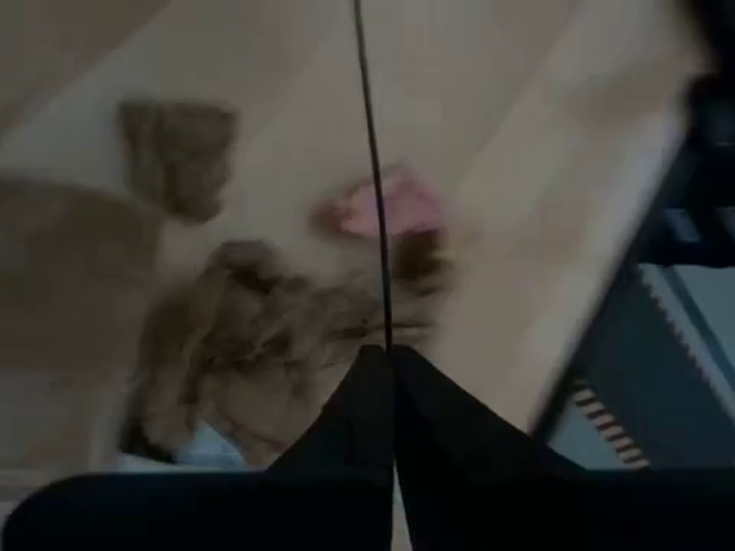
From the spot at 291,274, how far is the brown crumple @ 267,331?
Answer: 24 mm
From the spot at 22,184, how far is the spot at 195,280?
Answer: 60 mm
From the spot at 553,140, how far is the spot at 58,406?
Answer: 264 mm
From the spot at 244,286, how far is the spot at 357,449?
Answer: 130 mm
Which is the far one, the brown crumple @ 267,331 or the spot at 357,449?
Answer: That would be the brown crumple @ 267,331.
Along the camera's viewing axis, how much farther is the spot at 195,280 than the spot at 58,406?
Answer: The spot at 195,280 sits 23 mm further back.
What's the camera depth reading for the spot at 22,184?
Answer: Approximately 144 mm.
